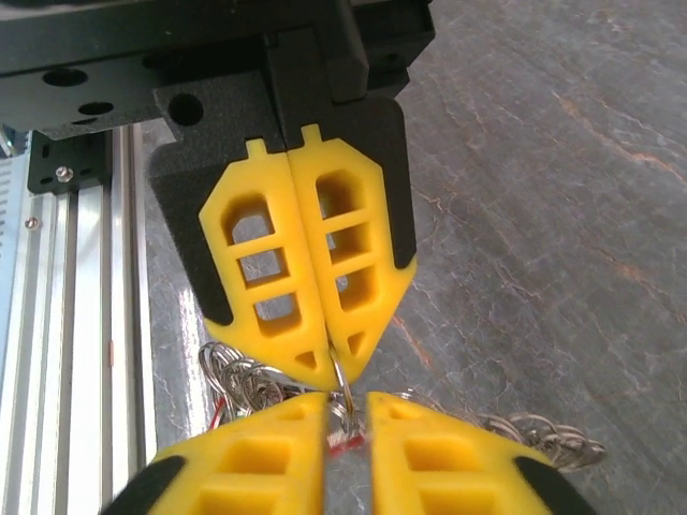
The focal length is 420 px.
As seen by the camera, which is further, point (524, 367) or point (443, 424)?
point (524, 367)

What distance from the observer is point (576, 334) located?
29.4 centimetres

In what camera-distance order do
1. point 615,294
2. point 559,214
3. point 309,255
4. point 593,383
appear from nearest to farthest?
point 309,255
point 593,383
point 615,294
point 559,214

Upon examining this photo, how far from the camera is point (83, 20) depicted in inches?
2.75

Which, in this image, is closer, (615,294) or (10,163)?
(615,294)

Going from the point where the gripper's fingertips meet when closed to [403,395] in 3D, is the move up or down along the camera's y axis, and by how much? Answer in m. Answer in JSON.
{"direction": "down", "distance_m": 0.060}

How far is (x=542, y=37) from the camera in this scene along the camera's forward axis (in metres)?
0.424

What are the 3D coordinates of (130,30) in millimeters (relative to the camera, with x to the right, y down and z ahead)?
(-38, -39, 72)

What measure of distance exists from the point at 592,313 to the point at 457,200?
0.131m

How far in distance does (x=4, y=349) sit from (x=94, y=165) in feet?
0.537

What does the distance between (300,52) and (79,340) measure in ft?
1.045

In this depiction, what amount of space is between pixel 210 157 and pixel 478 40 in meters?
0.431

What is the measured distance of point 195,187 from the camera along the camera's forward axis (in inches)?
3.23

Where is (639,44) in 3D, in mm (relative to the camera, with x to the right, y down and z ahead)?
(289, -208, 413)

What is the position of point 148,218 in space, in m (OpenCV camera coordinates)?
(-0.169, -0.030, 0.355)

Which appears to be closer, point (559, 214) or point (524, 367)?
point (524, 367)

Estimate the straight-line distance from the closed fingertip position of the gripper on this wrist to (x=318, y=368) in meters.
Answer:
0.016

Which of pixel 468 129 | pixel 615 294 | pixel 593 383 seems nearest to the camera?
pixel 593 383

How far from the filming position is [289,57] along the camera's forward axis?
8.1 cm

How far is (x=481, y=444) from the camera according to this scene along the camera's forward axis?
0.220 feet

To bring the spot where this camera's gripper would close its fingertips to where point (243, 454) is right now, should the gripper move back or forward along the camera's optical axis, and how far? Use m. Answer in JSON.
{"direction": "back", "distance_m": 0.022}

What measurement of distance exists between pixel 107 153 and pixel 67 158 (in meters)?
0.036

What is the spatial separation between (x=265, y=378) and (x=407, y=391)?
0.096 m

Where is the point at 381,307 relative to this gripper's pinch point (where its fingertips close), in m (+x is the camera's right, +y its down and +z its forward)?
(0.008, -0.022, 0.012)

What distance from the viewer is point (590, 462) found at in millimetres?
259

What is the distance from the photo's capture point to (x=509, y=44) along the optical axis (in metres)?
0.422

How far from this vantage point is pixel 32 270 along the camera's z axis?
0.338 metres
